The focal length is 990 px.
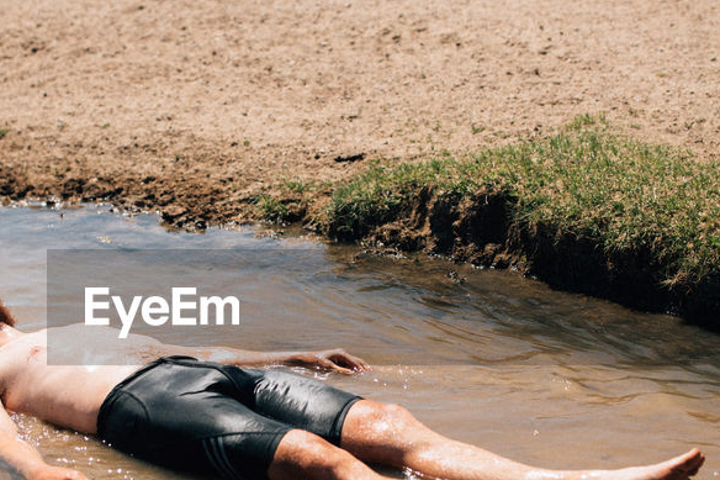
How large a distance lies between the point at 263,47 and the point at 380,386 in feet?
20.8

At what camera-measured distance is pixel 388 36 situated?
418 inches

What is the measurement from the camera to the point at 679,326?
5767 mm

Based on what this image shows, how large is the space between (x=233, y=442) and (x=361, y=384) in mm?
1231

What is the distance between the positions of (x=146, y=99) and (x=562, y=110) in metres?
3.98

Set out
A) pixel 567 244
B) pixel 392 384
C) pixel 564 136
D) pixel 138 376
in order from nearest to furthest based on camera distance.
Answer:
1. pixel 138 376
2. pixel 392 384
3. pixel 567 244
4. pixel 564 136

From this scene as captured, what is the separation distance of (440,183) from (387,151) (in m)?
1.02

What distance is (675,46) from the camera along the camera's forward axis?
31.7ft

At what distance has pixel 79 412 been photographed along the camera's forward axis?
14.5 feet

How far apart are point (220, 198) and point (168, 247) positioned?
822 millimetres

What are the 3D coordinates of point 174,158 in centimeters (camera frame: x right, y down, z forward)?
(-160, -69, 844)

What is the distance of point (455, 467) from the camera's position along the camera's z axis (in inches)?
160

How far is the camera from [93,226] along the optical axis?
295 inches

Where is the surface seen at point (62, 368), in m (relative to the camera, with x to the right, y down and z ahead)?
(-1.39, 0.60, 4.48)

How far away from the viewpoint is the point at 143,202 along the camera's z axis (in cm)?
785

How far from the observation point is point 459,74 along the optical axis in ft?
31.2

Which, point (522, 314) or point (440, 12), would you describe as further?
point (440, 12)

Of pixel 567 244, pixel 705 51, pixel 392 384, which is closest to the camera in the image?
pixel 392 384

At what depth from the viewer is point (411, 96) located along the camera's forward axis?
913cm

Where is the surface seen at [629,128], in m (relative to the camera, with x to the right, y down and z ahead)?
(2.06, -0.84, 7.87)

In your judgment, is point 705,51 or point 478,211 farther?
point 705,51

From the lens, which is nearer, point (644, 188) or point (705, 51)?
point (644, 188)

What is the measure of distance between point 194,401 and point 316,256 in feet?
9.55
